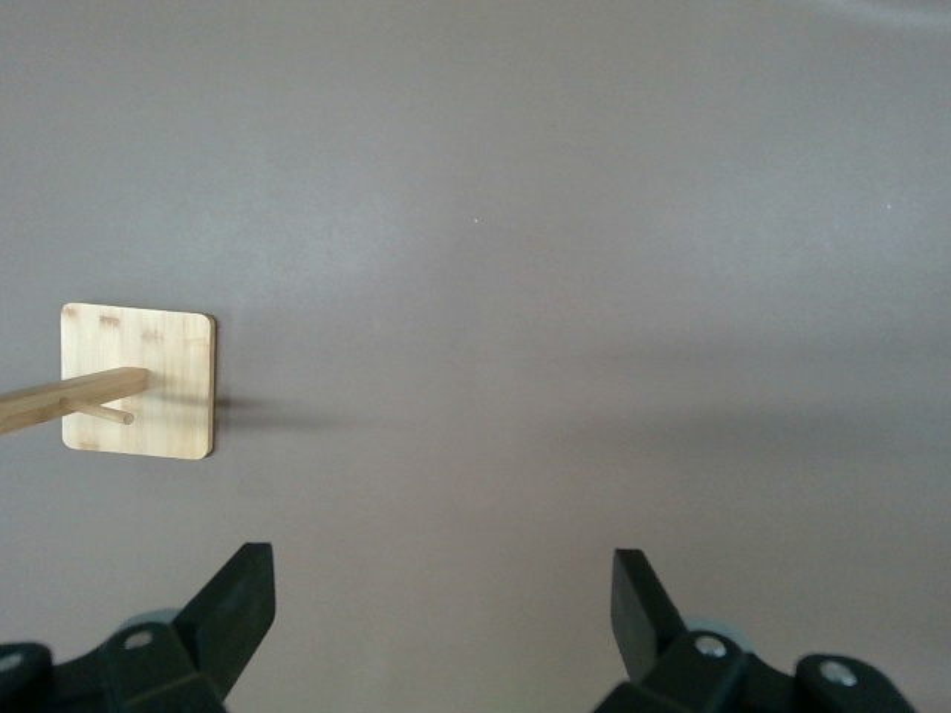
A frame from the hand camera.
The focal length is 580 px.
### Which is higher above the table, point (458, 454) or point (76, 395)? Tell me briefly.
Point (76, 395) is higher.

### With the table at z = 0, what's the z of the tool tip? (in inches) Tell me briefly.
The tips are 17.9 inches up.

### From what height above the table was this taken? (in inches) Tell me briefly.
The camera is at 24.1 inches.

